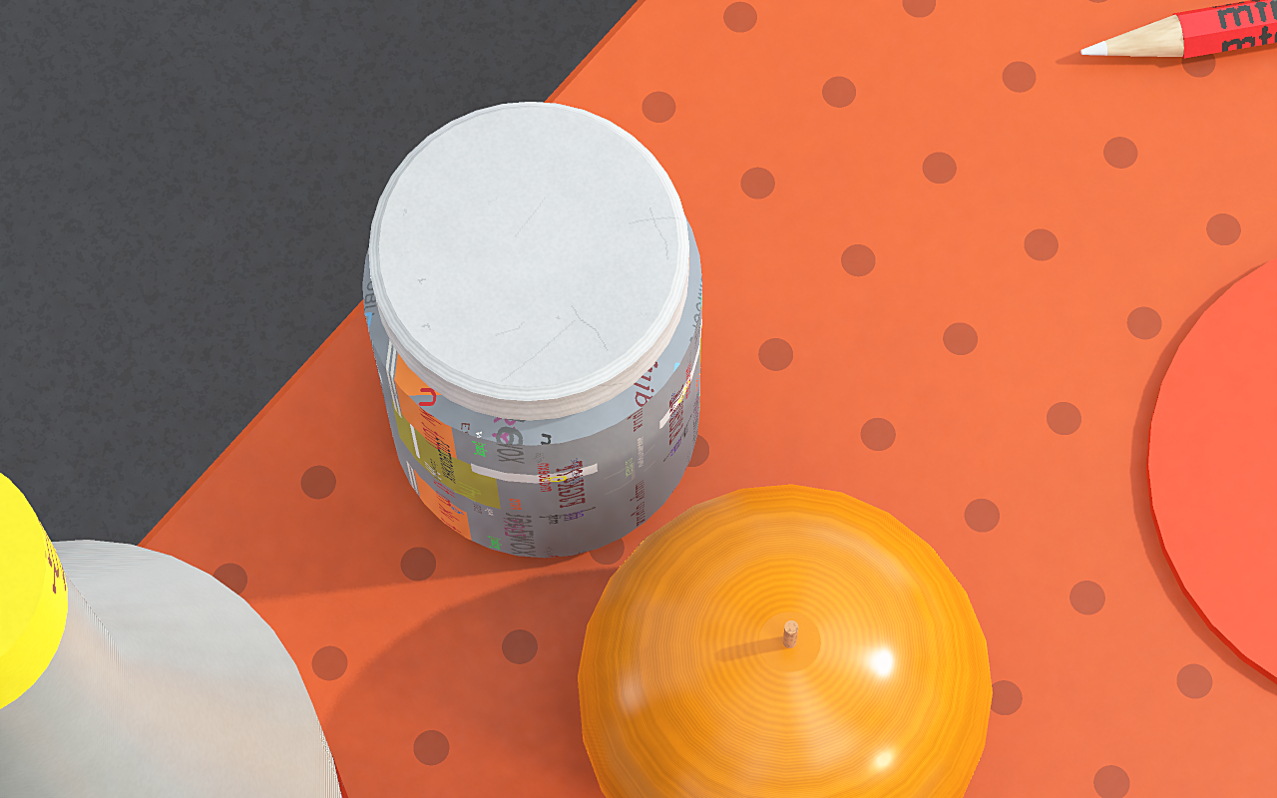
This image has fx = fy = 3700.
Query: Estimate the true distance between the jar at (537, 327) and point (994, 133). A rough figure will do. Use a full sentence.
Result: Measured in 3D, the distance from the jar at (537, 327) to point (994, 133) is 6 in.
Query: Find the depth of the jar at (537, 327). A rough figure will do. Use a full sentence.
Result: The jar at (537, 327) lies at roughly 26 in from the camera.
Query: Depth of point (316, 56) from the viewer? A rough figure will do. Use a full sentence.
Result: The image puts point (316, 56) at a depth of 68 in.
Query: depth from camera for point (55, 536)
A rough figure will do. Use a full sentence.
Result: From the look of it, point (55, 536) is 65 in from the camera.
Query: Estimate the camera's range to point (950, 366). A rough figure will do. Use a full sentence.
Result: Measured from the camera, point (950, 366) is 30 in away.
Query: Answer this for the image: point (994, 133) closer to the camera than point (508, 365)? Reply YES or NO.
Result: NO.
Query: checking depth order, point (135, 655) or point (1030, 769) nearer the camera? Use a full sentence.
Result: Out of point (135, 655) and point (1030, 769), closest to the camera is point (135, 655).
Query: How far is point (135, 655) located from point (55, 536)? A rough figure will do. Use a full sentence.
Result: As the crow flies, point (135, 655) to point (55, 536) is 45 in.
